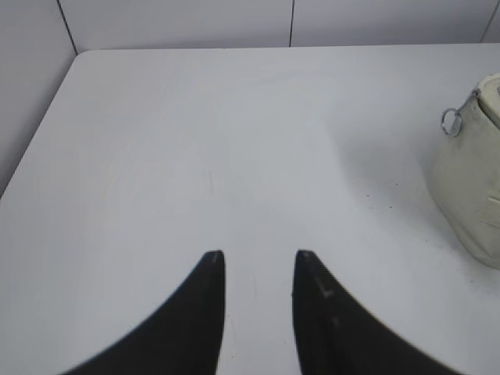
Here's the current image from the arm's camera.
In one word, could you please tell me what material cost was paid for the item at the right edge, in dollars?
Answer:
Unknown.
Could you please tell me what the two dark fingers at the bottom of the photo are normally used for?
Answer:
They are normally used to grasp and hold objects.
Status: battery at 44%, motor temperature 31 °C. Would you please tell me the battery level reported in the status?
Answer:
It is 44%.
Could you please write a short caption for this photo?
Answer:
A mostly empty white surface with a greyish-beige item partly in view at the right edge.
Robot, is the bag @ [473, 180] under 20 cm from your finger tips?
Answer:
no
